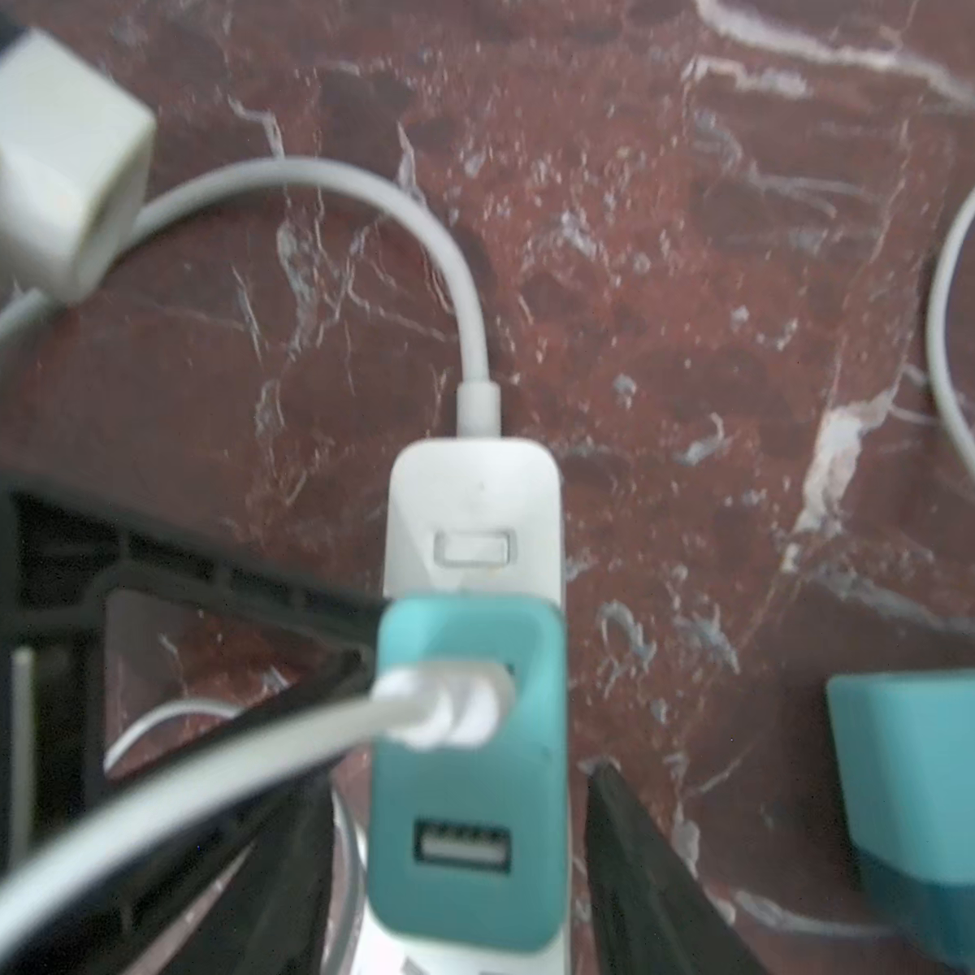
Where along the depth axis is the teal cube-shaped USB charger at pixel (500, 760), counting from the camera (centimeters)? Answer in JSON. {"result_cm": 8.2}
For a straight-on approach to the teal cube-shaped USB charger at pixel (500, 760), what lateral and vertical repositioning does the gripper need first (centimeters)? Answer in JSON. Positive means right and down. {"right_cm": 0.6, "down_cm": -1.6}
